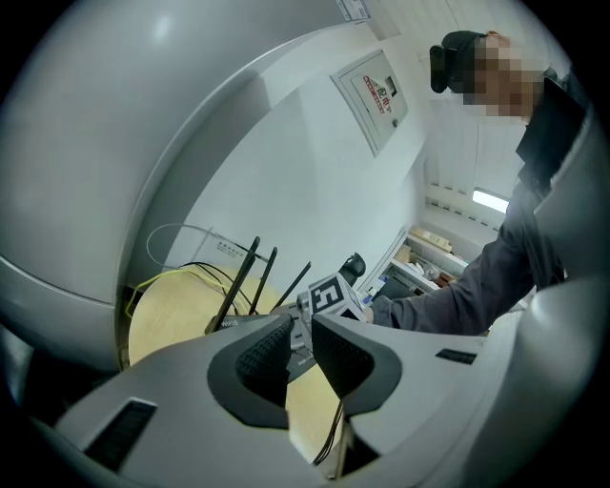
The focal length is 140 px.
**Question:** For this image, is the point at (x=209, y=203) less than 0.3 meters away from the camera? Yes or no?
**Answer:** No

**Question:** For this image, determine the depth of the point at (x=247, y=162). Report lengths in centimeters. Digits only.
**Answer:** 43.6

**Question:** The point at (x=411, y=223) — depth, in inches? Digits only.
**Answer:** 84.6

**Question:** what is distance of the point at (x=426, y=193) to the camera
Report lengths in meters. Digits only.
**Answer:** 2.081

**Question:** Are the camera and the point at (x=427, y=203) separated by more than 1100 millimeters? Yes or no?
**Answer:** Yes

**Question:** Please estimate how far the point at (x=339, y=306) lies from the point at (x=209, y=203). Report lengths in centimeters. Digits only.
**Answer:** 50.2

